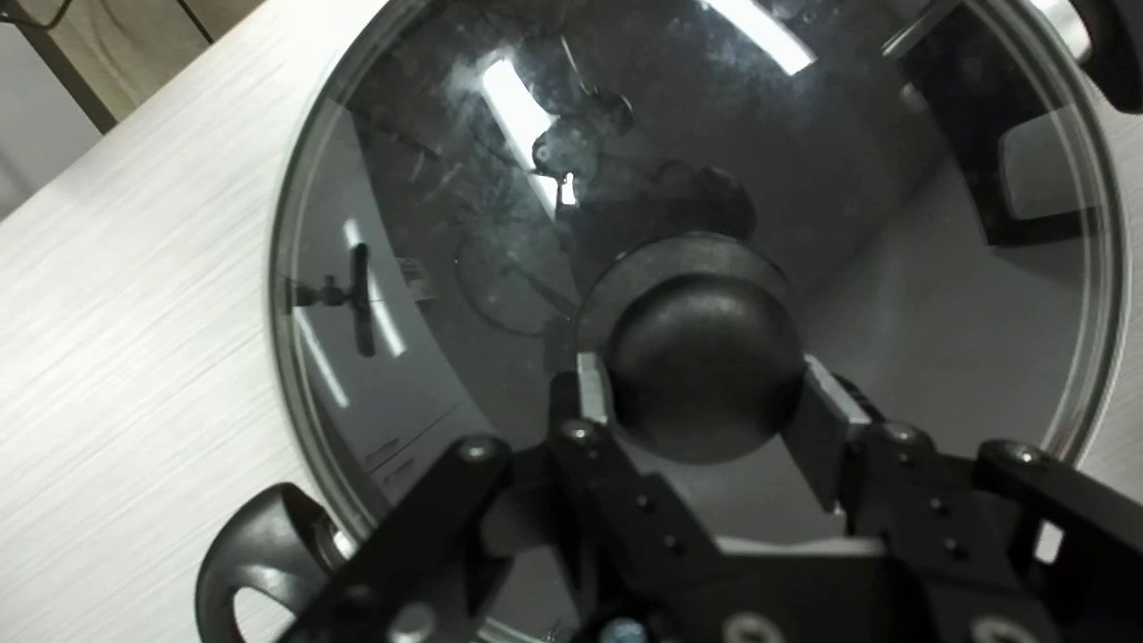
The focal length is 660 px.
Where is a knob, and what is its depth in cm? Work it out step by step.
Pixel: (706, 348)
Edge pixels: (649, 243), (745, 455)
Apparent size = sqrt((745 - 649)^2 + (455 - 243)^2) = 233 px
Physical size ≈ 5.9 cm
Depth = focal length * physical size / apparent size = 660 * 5.9 / 233 = 16.7 cm
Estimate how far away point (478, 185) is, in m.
0.21
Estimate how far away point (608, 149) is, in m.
0.21
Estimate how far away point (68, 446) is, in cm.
32.6
